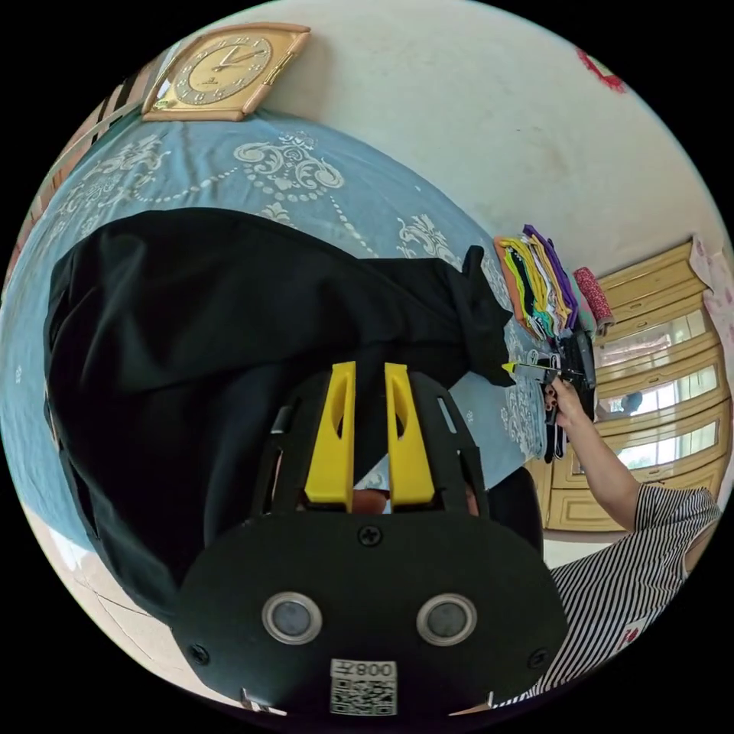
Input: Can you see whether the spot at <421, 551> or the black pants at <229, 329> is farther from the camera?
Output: The black pants at <229, 329>.
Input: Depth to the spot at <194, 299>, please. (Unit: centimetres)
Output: 18.5 centimetres.
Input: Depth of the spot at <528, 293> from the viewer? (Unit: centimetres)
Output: 72.3 centimetres.
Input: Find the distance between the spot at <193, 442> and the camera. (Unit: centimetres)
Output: 17.1 centimetres.
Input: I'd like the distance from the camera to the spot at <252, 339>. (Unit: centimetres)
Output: 21.7 centimetres.
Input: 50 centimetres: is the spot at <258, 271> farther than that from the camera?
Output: No.
